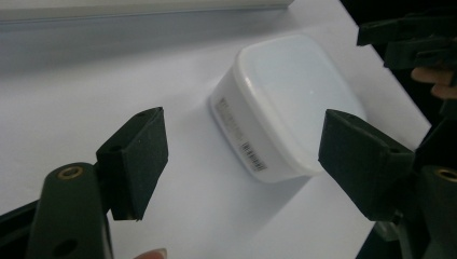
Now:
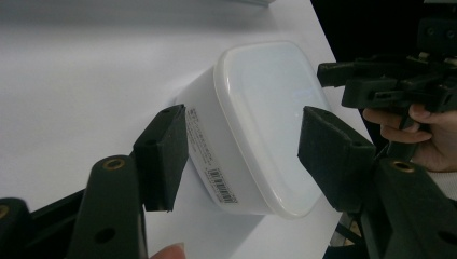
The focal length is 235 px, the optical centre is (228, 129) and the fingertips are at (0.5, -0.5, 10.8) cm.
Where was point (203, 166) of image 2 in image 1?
[235, 142]
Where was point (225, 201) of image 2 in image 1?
[258, 169]
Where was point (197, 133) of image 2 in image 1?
[228, 116]
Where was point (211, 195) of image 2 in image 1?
[245, 165]
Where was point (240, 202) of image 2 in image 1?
[271, 169]
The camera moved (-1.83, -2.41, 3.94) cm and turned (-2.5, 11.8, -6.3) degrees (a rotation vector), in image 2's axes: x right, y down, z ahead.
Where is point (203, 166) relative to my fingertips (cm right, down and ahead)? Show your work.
Same point in image 1: (235, 142)
Lens distortion: small
With the camera's turn undone = (235, 142) rotated by (2.5, -11.8, 6.3) degrees = (185, 130)
Disparity in y = 130 - 166 = -36 px
Pixels from centre = 130 - 129 = 1 px
Depth = (focal length · move down - pixels from centre · move ahead) / disparity = (235 · (-2.41) - 1 · 3.94) / (-36) = (-566.35 - 3.94) / (-36) = -570.29 / (-36) = 15.8 cm
Right of the camera = (x - centre x) · depth / focal length = (203 - 228) · 15.8 / 235 = -1.7 cm
Down from the camera = (y - centre y) · depth / focal length = (166 - 129) · 15.8 / 235 = 2.5 cm
Offset = (right, down, depth) - fingertips = (-1.7, 2.5, 15.8) - (0.5, -0.5, 10.8) = (-2.2, 3.0, 5.0) cm
Between the fingers? no
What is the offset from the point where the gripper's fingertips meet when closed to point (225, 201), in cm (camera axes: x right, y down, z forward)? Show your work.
Same point in image 1: (258, 169)
Lens distortion: small
With the camera's turn undone = (258, 169) rotated by (2.5, -11.8, 6.3) degrees = (205, 159)
Disparity in y = 159 - 201 = -42 px
Pixels from centre = 159 - 129 = 30 px
Depth = (focal length · move down - pixels from centre · move ahead) / disparity = (235 · (-2.41) - 30 · 3.94) / (-42) = (-566.35 - 118.2) / (-42) = -684.55 / (-42) = 16.3 cm
Right of the camera = (x - centre x) · depth / focal length = (225 - 228) · 16.3 / 235 = -0.2 cm
Down from the camera = (y - centre y) · depth / focal length = (201 - 129) · 16.3 / 235 = 5.0 cm
Offset = (right, down, depth) - fingertips = (-0.2, 5.0, 16.3) - (0.5, -0.5, 10.8) = (-0.7, 5.5, 5.5) cm
Between the fingers? no
